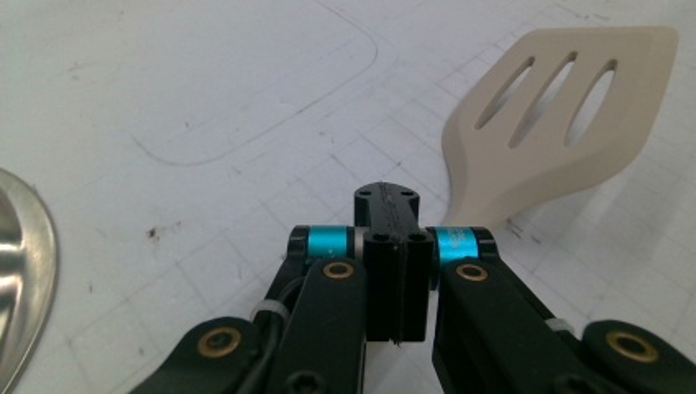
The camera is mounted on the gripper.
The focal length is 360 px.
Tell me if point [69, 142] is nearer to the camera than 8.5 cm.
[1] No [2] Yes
[1]
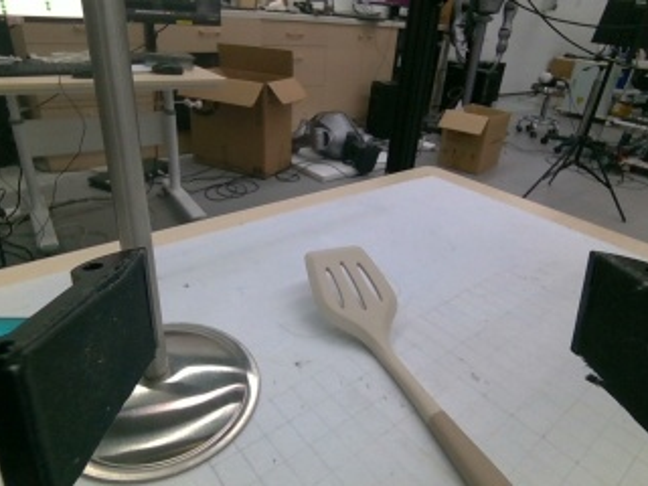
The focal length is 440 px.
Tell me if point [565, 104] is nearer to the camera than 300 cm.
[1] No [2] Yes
[1]
